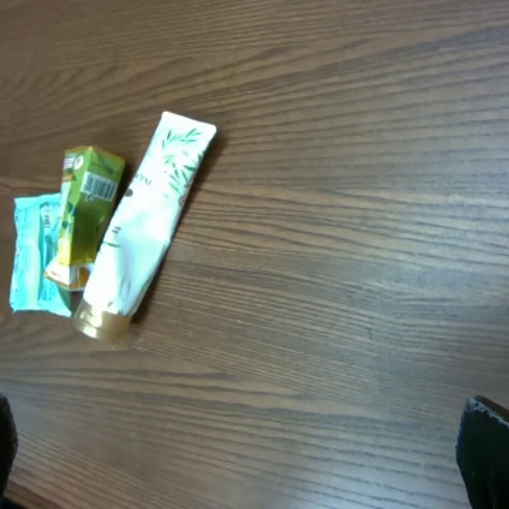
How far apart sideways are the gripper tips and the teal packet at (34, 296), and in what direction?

20.5 cm left to line up with the teal packet at (34, 296).

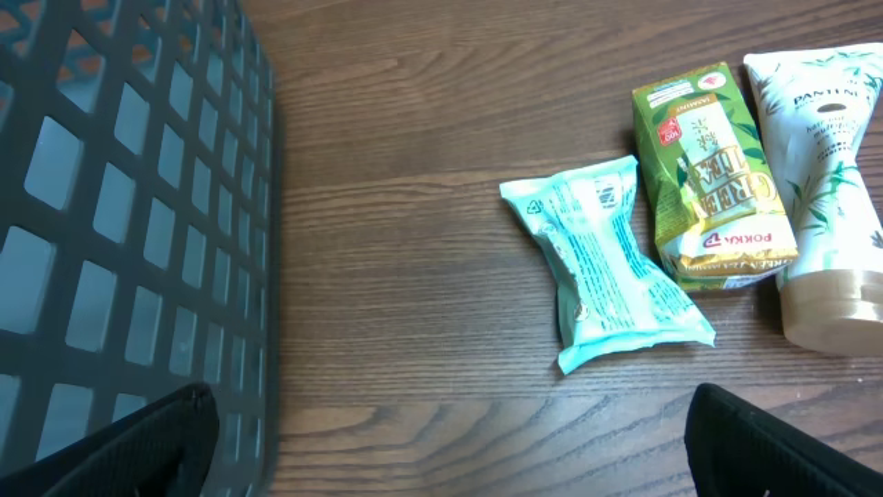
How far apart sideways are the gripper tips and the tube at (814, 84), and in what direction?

22.7 cm right to line up with the tube at (814, 84).

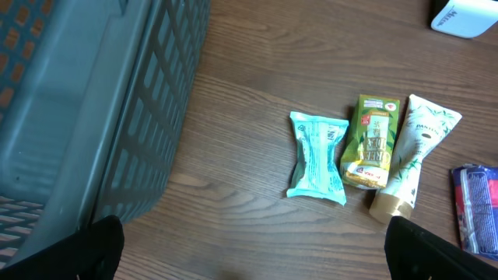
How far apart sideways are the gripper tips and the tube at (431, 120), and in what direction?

26.9 cm right to line up with the tube at (431, 120).

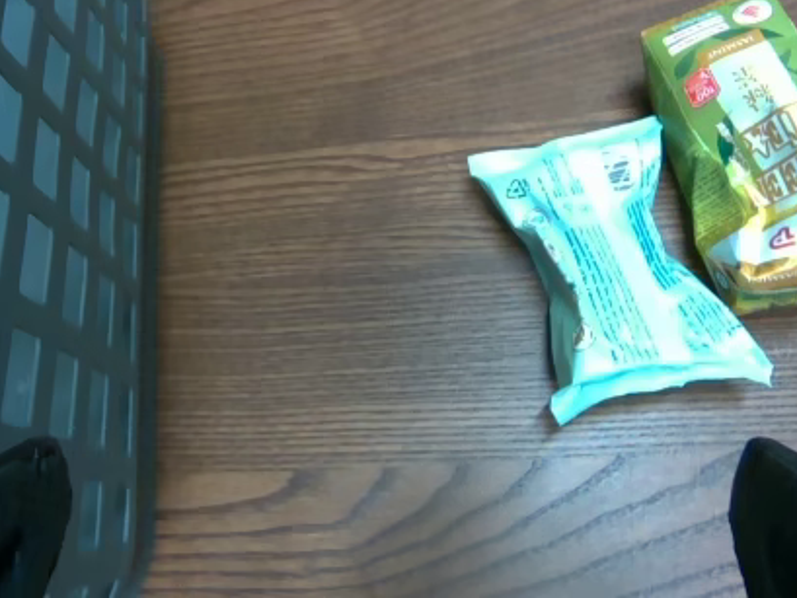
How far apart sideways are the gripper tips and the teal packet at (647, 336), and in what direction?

9.8 cm right to line up with the teal packet at (647, 336).

